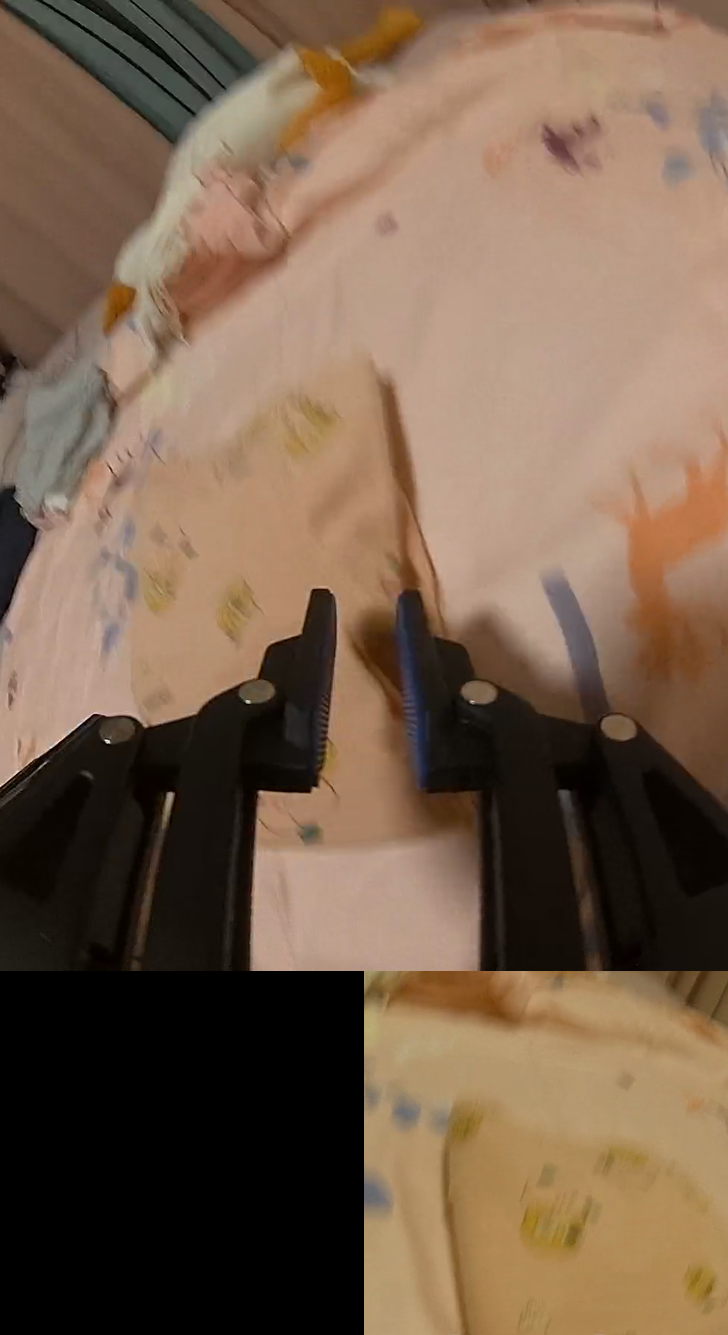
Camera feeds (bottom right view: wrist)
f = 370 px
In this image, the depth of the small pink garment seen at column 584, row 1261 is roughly 19.3 cm.
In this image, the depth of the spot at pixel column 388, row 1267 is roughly 17.1 cm.
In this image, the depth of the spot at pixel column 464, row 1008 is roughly 53.7 cm.
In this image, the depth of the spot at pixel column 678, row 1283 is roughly 20.2 cm.
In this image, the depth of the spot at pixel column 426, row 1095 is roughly 32.4 cm.
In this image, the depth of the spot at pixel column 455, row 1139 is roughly 24.8 cm.
